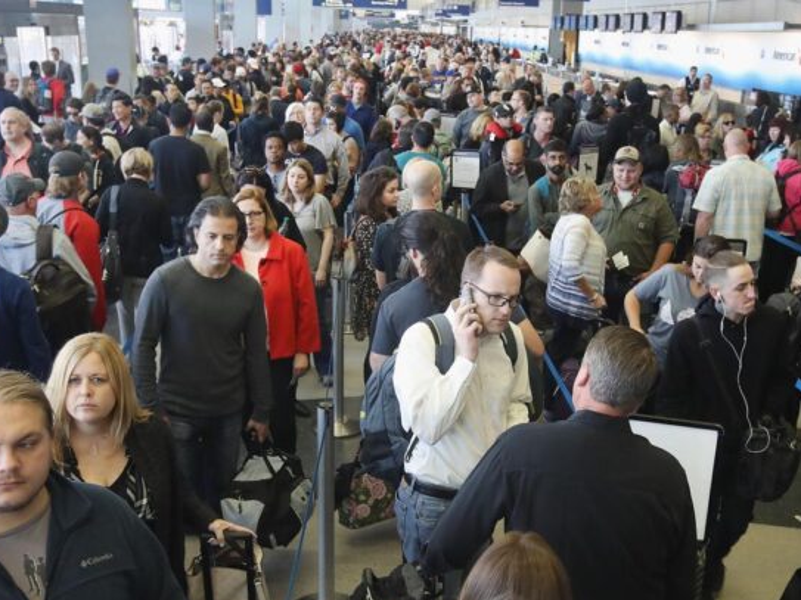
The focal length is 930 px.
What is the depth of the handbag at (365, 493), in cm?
448.4
